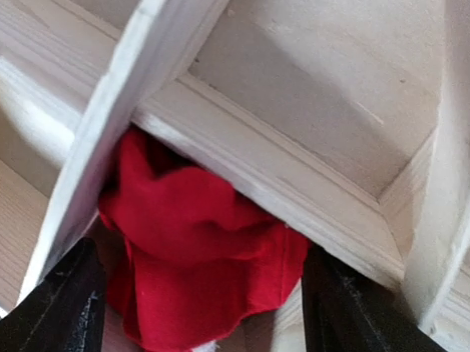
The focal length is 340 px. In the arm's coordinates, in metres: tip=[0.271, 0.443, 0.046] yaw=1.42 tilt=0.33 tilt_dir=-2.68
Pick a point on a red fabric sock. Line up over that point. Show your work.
Red fabric sock: at (167, 211)
Going straight down, the gripper lands at: (206, 249)
Gap right in the picture: about -0.004 m
Gap up in the picture: about 0.021 m
Picture right, in the arm's axes = (cos(yaw), sin(yaw)) = (cos(1.42), sin(1.42)) = (0.150, 0.989)
Picture up, in the arm's axes = (-sin(yaw), cos(yaw)) = (-0.989, 0.150)
Move = gap right * picture right + gap up * picture up = -0.004 * (0.150, 0.989) + 0.021 * (-0.989, 0.150) = (-0.021, -0.001) m
New position = tip + move = (0.271, 0.443) + (-0.021, -0.001) = (0.250, 0.442) m
Distance to move = sqrt((-0.021)^2 + (-0.001)^2) = 0.021 m
Lined up before the move (within 0.02 m)? 0.021 >= 0.02, so no
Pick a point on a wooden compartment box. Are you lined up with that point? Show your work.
Wooden compartment box: at (257, 23)
Going straight down, the gripper lands at: (206, 249)
Gap right in the picture: about 0.008 m
Gap up in the picture: about 0.052 m
Picture right, in the arm's axes = (cos(yaw), sin(yaw)) = (cos(1.42), sin(1.42)) = (0.150, 0.989)
Picture up, in the arm's axes = (-sin(yaw), cos(yaw)) = (-0.989, 0.150)
Move = gap right * picture right + gap up * picture up = 0.008 * (0.150, 0.989) + 0.052 * (-0.989, 0.150) = (-0.050, 0.016) m
New position = tip + move = (0.271, 0.443) + (-0.050, 0.016) = (0.221, 0.459) m
Distance to move = sqrt((-0.050)^2 + 0.016^2) = 0.052 m
Lined up (within 0.02 m)? 0.052 >= 0.02, so no
